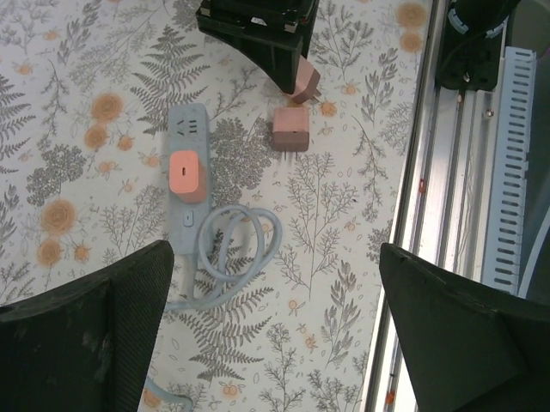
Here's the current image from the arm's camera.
If you listed the objects in the order a Hebrew reader scans a line, which comes first, the strip at <184, 129> or the aluminium rail at <447, 215>?
the aluminium rail

If the strip at <184, 129> were pushed straight away from the aluminium rail at <447, 215>, which way would it move from the camera's view, right or left?
left

